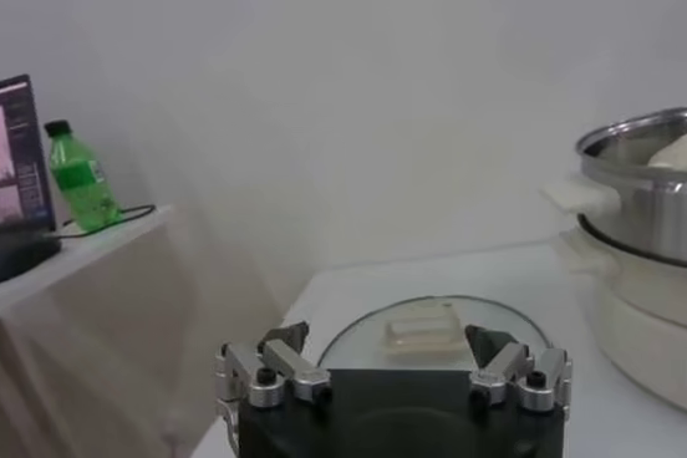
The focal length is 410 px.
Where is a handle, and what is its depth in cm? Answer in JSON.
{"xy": [578, 194], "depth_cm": 35.5}
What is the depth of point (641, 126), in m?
0.444
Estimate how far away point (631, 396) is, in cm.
38.4
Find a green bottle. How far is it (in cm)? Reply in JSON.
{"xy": [75, 166], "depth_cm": 59.8}
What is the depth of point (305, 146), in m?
0.738
